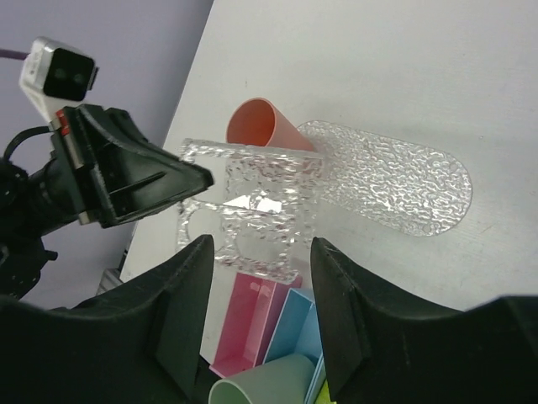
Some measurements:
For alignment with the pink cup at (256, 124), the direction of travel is left.
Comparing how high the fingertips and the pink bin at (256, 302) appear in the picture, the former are higher.
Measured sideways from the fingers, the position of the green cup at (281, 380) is 2.0 cm to the right.
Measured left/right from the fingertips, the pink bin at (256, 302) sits 1.4 cm to the left.
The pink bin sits 54.7 cm from the camera.
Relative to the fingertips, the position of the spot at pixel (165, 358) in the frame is lower.
